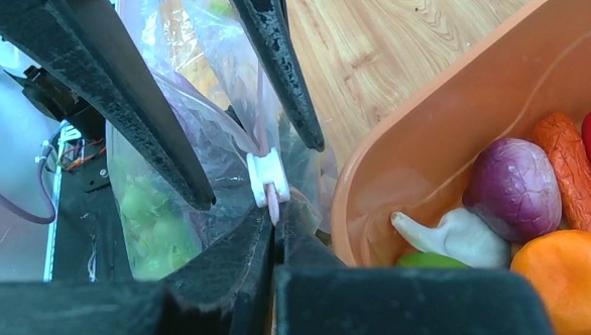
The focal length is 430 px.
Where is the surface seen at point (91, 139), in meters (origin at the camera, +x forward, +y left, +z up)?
(0.561, 0.266, 0.036)

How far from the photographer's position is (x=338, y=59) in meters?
0.53

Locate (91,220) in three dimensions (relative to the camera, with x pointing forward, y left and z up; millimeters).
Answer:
(505, 238, -62)

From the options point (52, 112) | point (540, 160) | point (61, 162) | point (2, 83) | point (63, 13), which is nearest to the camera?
point (63, 13)

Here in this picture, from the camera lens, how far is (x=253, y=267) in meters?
0.09

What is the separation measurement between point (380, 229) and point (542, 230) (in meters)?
0.11

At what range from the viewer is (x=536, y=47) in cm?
28.4

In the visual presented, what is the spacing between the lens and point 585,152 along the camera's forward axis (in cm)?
32.7

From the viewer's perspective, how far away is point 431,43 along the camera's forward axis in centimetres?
49.6

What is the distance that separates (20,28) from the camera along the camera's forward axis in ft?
0.27

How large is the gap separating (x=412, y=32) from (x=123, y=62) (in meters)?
0.47

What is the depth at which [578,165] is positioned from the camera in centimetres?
31.7

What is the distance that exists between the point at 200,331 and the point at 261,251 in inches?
1.86

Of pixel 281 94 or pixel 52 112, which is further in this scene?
pixel 52 112

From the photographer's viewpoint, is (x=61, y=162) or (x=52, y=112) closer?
(x=52, y=112)

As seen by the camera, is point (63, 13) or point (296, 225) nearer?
point (63, 13)

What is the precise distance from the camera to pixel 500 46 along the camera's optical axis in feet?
0.86

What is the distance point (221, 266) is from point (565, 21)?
29.5 centimetres

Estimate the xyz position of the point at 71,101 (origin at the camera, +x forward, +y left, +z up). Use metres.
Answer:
(0.487, 0.255, 0.075)

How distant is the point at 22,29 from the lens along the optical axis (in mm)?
84

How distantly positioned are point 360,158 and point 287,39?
0.15 metres

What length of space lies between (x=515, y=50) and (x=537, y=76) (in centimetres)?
4.9

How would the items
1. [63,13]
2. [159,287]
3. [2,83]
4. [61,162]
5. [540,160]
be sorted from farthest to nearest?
1. [2,83]
2. [61,162]
3. [540,160]
4. [63,13]
5. [159,287]
